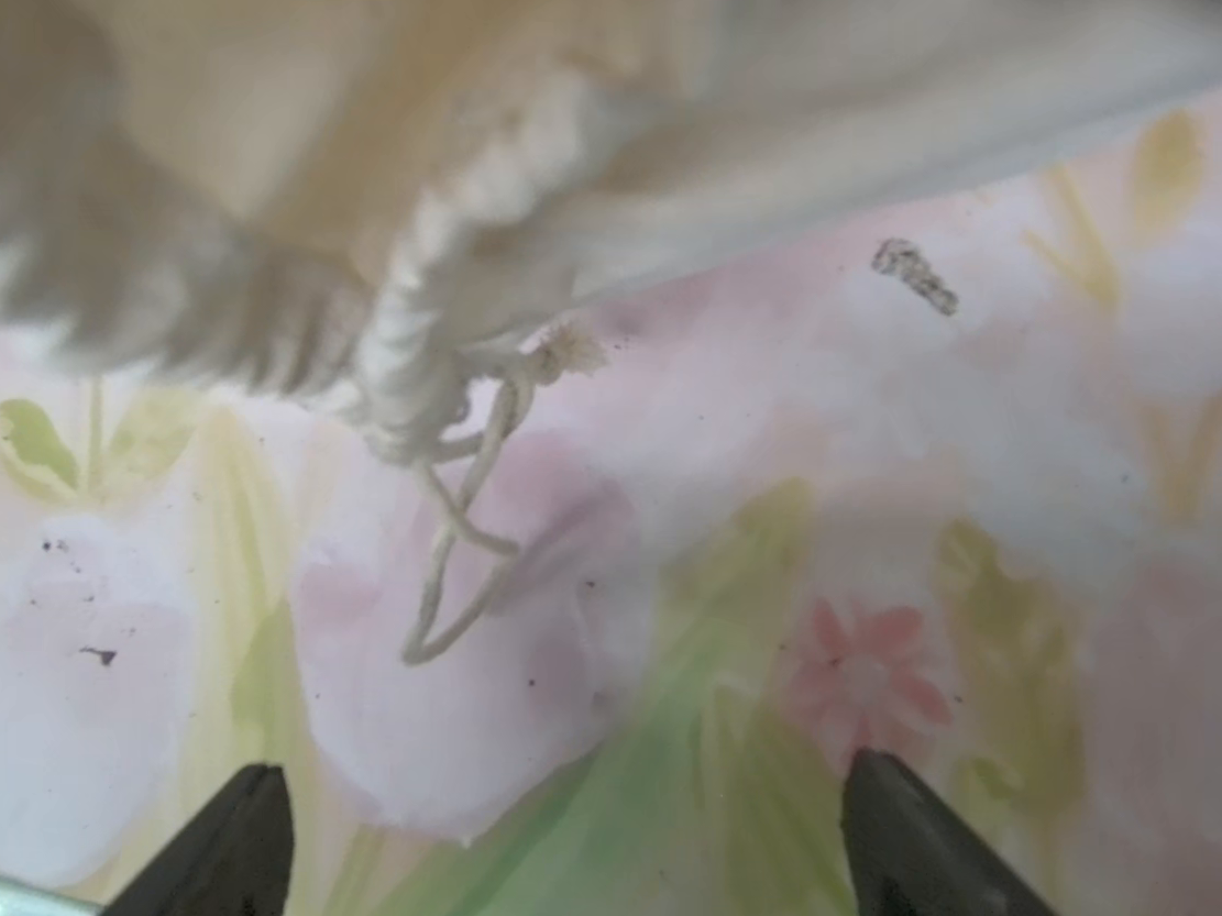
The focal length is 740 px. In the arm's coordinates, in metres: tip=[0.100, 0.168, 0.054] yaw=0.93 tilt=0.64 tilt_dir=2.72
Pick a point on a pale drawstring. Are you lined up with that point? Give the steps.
Pale drawstring: pixel (567, 353)
Going straight down, the gripper lands at: (605, 711)
Gap right in the picture ≈ -0.007 m
Gap up in the picture ≈ 0.063 m
Picture right, in the arm's axes = (cos(yaw), sin(yaw)) = (cos(0.93), sin(0.93)) = (0.598, 0.802)
Picture up, in the arm's axes = (-sin(yaw), cos(yaw)) = (-0.802, 0.598)
Move = gap right × picture right + gap up × picture up = -0.007 × (0.598, 0.802) + 0.063 × (-0.802, 0.598) = (-0.055, 0.032) m
Goal = tip + move = (0.100, 0.168) + (-0.055, 0.032) = (0.045, 0.200) m
Length of the move = √((-0.055)² + 0.032²) = 0.064 m
Lined up (within 0.02 m)? 0.064 ≥ 0.02, so no
